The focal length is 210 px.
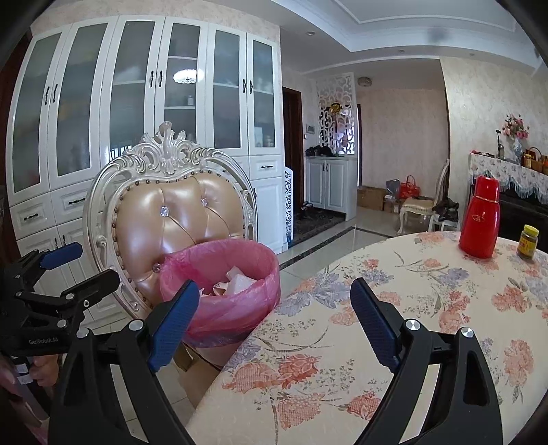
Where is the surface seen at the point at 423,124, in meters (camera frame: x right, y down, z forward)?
(2.641, -1.836, 2.776)

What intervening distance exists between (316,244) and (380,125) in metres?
2.862

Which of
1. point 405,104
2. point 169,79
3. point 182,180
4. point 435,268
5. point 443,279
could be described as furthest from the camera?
point 405,104

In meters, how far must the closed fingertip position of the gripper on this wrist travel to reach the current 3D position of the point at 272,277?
0.230

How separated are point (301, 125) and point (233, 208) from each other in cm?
300.8

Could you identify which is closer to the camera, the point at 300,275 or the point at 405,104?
the point at 300,275

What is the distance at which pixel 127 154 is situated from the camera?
393mm

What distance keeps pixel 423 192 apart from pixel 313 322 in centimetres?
395.2

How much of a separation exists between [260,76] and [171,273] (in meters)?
1.835

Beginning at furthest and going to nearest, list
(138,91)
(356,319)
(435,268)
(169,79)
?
(169,79), (138,91), (435,268), (356,319)

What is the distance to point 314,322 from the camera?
0.296 m

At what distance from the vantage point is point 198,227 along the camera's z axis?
50.5 cm

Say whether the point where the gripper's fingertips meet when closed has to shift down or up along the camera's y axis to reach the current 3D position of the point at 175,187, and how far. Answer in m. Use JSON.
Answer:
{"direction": "up", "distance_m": 0.134}

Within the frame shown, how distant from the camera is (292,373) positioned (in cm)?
21.0

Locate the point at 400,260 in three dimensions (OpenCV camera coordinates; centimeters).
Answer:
(30.8, 8.5, 45.4)

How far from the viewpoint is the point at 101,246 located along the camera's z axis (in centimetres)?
31.4

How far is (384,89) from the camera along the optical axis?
119.91 inches

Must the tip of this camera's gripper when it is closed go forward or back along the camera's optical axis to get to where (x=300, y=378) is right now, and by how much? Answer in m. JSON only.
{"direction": "forward", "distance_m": 0.072}

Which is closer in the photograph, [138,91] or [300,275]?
[138,91]

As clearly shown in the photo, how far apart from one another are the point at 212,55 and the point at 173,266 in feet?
5.303

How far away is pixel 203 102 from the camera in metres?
1.277

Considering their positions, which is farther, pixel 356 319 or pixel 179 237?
pixel 179 237

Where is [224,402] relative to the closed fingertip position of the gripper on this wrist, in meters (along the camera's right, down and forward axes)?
(-0.058, 0.157, 0.038)

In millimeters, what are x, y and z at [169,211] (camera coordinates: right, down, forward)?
(-253, -37, 458)

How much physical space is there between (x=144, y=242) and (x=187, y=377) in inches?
15.32

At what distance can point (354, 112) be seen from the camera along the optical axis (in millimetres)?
2835

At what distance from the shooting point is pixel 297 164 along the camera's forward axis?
3.334m
